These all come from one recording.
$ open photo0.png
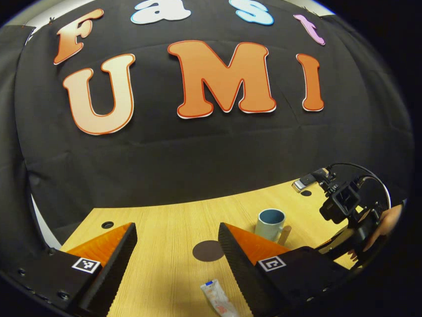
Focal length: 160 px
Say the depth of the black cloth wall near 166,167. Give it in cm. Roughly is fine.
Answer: Approximately 59 centimeters.
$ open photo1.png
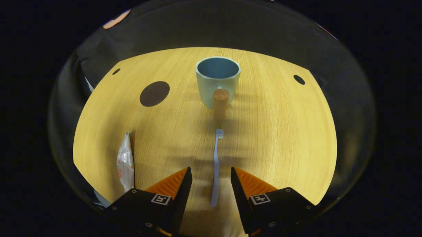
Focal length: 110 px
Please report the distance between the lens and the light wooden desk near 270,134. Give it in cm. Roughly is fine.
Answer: Approximately 20 centimeters.
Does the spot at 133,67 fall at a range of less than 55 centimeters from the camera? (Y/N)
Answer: Y.
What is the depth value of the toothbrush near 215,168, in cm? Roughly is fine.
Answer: Approximately 17 centimeters.
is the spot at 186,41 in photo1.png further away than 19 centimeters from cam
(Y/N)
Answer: Y.
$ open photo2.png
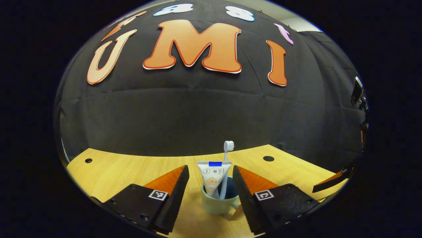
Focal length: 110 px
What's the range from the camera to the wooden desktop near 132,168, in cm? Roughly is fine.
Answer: Approximately 30 centimeters.
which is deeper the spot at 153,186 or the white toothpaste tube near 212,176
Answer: The white toothpaste tube near 212,176.
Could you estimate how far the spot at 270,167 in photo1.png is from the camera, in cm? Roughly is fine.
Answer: Approximately 17 centimeters.
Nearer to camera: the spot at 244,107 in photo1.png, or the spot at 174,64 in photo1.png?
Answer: The spot at 244,107 in photo1.png.
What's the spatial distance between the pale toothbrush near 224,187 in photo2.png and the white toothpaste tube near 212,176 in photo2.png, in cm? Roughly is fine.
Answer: Approximately 5 centimeters.
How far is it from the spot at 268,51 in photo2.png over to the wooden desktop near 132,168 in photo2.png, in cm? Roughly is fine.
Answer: Approximately 91 centimeters.
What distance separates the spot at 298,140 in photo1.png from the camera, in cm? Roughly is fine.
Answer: Approximately 19 centimeters.
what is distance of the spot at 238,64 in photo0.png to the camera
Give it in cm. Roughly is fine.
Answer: Approximately 49 centimeters.
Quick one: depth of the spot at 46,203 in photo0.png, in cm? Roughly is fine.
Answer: Approximately 51 centimeters.
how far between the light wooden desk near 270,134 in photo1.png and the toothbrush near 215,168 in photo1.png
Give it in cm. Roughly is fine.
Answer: Approximately 13 centimeters.
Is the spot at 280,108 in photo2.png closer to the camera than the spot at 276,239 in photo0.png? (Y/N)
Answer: N.
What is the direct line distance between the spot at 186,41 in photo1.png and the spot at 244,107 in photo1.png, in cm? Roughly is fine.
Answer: Approximately 38 centimeters.
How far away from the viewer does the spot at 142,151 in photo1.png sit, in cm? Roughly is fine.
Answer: Approximately 18 centimeters.
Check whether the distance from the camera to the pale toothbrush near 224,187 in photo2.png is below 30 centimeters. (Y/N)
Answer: Y.
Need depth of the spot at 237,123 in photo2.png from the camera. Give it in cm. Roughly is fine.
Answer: Approximately 48 centimeters.
